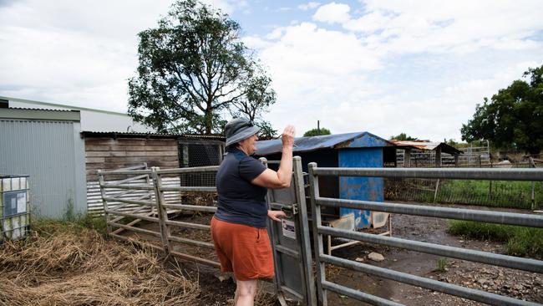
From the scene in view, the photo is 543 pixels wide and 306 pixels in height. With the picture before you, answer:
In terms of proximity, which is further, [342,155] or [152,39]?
[152,39]

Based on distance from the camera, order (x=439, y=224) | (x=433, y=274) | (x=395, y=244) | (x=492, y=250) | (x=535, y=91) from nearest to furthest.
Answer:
1. (x=395, y=244)
2. (x=433, y=274)
3. (x=492, y=250)
4. (x=439, y=224)
5. (x=535, y=91)

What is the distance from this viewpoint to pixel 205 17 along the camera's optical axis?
1906cm

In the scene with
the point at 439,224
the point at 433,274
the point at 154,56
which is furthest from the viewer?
the point at 154,56

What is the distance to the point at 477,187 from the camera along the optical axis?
39.4 ft

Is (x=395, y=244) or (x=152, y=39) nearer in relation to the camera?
(x=395, y=244)

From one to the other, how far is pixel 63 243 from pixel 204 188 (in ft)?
9.98

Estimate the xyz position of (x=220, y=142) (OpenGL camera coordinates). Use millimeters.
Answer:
(-1868, 386, -13188)

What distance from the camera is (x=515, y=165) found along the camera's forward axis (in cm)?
1528

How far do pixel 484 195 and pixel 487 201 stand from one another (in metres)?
0.24

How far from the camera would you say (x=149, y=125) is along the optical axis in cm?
1916

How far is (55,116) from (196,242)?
6.55m

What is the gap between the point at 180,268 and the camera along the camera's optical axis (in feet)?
16.1

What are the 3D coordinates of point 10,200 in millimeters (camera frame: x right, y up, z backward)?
(-4444, -803, -6074)

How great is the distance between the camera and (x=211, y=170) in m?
4.14

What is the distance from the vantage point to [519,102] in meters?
36.0

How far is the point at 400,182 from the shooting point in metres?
13.4

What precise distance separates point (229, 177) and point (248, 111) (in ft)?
60.2

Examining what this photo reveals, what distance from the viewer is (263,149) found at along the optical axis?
7367 millimetres

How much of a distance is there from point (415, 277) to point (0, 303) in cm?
417

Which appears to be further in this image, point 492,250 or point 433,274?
point 492,250

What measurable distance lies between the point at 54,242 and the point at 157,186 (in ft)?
6.96

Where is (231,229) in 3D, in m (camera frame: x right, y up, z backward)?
(-0.27, -0.53, -2.47)
